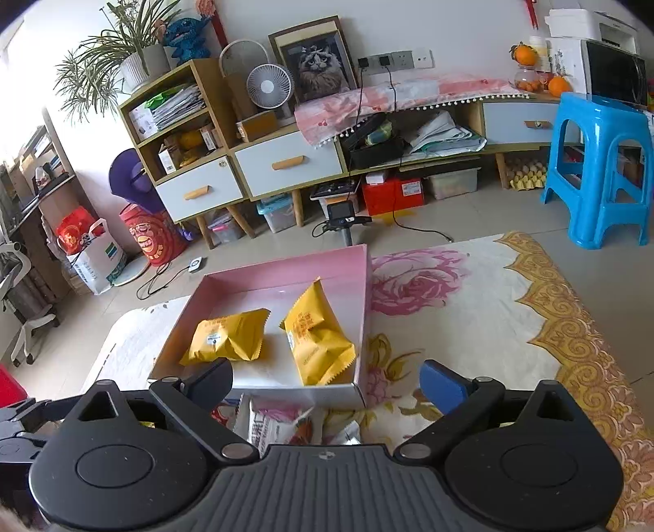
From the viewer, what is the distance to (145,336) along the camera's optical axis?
45.4 cm

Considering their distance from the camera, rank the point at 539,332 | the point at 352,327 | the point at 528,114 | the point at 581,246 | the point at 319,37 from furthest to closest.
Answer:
the point at 319,37, the point at 528,114, the point at 581,246, the point at 352,327, the point at 539,332

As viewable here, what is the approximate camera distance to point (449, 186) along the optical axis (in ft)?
3.581

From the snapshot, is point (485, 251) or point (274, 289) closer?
point (485, 251)

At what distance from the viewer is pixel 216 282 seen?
1.475ft

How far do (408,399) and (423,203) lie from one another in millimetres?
1017

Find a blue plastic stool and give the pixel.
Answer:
[601, 172]

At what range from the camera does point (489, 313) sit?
0.990ft

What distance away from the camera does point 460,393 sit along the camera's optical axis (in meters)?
0.096

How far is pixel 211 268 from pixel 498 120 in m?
1.292

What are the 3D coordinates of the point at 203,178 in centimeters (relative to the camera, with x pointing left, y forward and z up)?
(49.5, 107.7, 44.0)

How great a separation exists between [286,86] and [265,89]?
82 mm

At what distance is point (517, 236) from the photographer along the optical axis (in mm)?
382

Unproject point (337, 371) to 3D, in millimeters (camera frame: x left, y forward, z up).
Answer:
(-9, 265, -73)

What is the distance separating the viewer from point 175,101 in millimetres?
863

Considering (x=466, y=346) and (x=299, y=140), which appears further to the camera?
(x=299, y=140)

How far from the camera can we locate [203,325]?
0.359m
